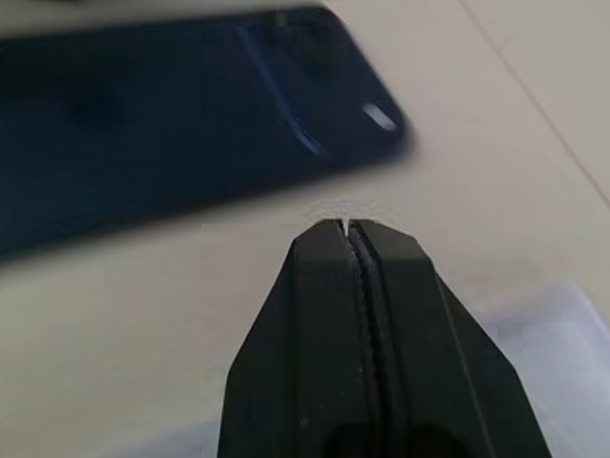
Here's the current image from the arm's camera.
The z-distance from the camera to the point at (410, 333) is 6.6 cm.
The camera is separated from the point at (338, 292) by 7.2 cm.
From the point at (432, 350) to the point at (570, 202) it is 19.1 cm.
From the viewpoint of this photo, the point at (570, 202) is 23.3 cm away.
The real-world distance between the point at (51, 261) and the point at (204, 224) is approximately 4.4 cm.
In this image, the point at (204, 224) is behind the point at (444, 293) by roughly 10.8 cm.
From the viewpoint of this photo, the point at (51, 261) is 16.2 cm away.
